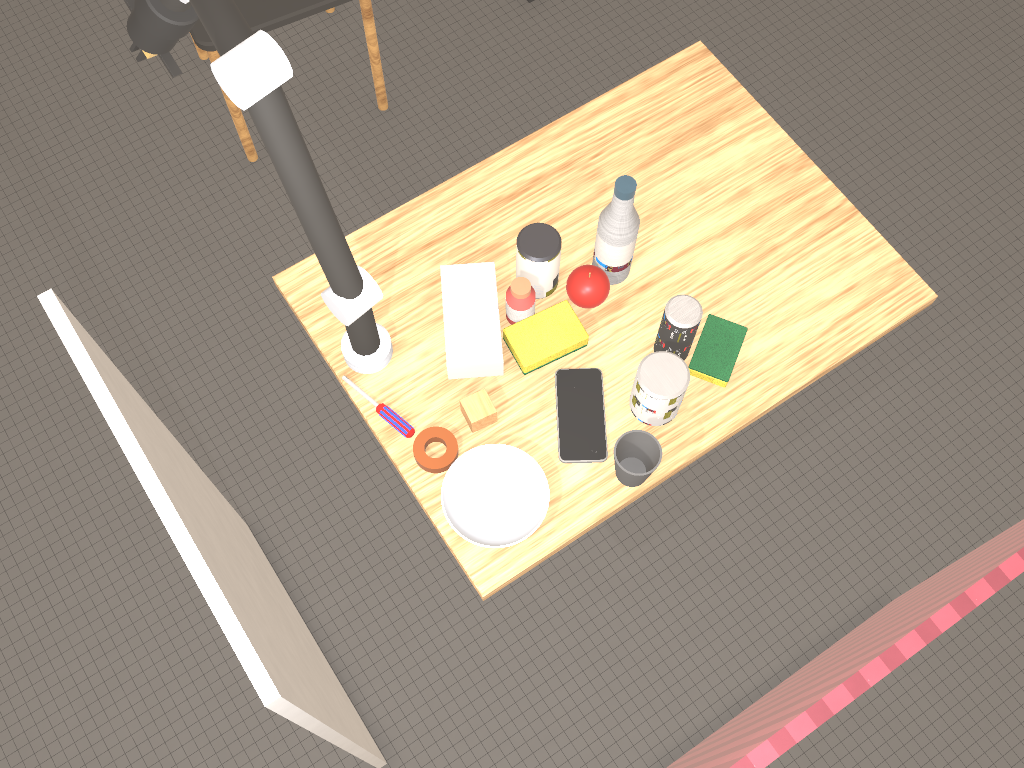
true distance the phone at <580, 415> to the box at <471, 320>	0.2 metres.
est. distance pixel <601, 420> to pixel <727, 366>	0.2 metres.
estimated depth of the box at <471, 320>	1.6 metres.
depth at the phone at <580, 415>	1.6 metres.
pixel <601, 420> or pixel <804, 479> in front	Pixel <601, 420>.
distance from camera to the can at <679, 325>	1.5 metres.
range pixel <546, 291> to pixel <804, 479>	1.1 metres.
